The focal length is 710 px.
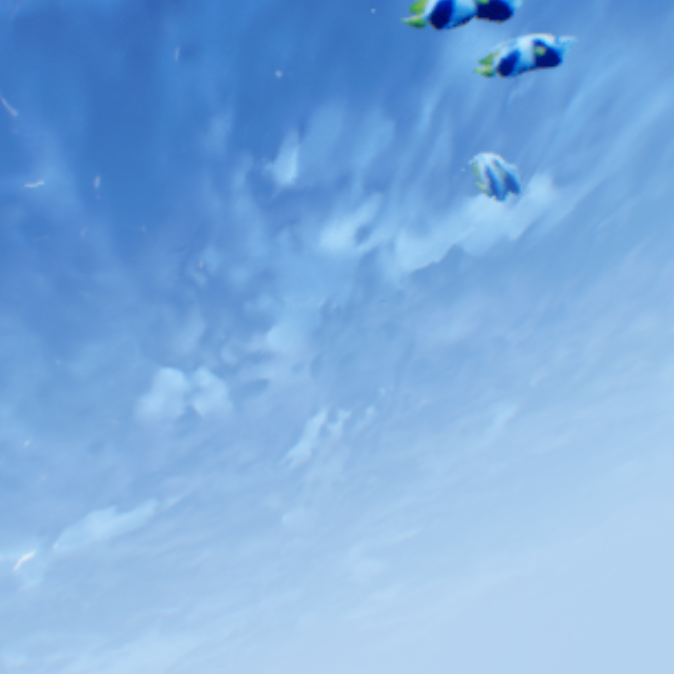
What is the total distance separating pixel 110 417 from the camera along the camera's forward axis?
16914 millimetres

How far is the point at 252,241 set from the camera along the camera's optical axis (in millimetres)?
13815

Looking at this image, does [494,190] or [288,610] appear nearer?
[494,190]

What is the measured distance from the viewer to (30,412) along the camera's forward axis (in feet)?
50.2

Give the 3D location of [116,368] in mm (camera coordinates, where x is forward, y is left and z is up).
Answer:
(15358, 4874, -627)

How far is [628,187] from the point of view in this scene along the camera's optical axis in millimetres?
18677

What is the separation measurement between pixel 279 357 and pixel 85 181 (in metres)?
8.29

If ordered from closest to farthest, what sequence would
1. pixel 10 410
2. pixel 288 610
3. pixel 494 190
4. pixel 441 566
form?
pixel 494 190
pixel 10 410
pixel 288 610
pixel 441 566

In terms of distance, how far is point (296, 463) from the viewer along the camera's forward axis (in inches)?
963

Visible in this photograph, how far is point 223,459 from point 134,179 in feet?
40.0

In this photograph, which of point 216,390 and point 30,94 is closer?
point 30,94

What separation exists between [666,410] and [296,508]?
22297 mm

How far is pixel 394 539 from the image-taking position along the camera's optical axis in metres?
38.6

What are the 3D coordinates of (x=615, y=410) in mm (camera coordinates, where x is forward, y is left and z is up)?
(35947, -12725, -3098)

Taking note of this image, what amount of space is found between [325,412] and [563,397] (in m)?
12.9

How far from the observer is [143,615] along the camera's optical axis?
3105 cm

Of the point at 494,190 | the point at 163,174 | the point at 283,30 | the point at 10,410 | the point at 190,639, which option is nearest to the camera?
the point at 494,190

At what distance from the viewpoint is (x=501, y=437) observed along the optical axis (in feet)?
104

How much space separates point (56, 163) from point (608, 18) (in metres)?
10.2

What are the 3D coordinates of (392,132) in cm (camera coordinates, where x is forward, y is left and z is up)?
(1300, -99, 384)

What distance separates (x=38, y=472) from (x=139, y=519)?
565cm

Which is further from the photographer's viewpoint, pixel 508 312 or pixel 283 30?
pixel 508 312

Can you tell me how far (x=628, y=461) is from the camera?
47.1 metres
